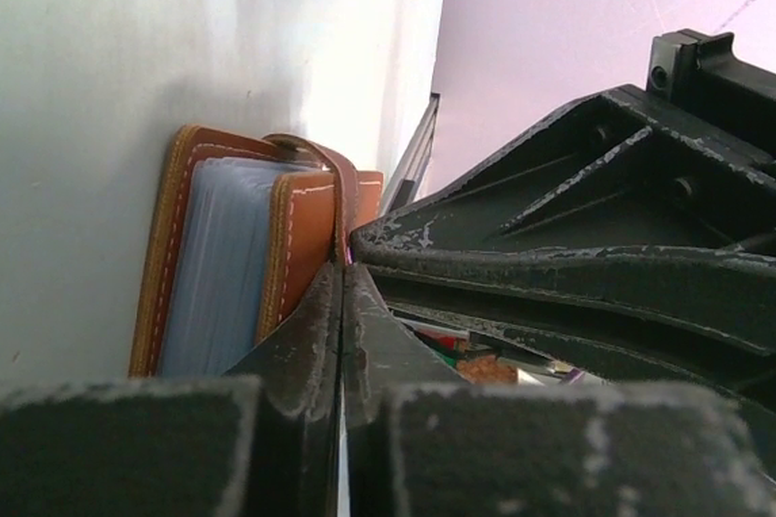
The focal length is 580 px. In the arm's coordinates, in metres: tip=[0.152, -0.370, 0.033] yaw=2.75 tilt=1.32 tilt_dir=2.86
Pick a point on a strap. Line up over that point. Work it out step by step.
Strap: at (331, 159)
Where the gripper would land: (342, 278)
Offset right in the picture ≈ 0.020 m
Offset up in the picture ≈ 0.023 m
Picture right, in the arm's axes = (cos(yaw), sin(yaw)) = (cos(2.75), sin(2.75)) = (-0.924, 0.382)
Picture up, in the arm's axes = (-sin(yaw), cos(yaw)) = (-0.382, -0.924)
Move = offset right * picture right + offset up * picture up = 0.020 * (-0.924, 0.382) + 0.023 * (-0.382, -0.924) = (-0.027, -0.014) m
Target = tip + move = (0.152, -0.370) + (-0.027, -0.014) = (0.125, -0.384) m
Length of the move = sqrt((-0.027)^2 + (-0.014)^2) = 0.030 m
Already lined up (within 0.02 m)? 0.030 >= 0.02, so no
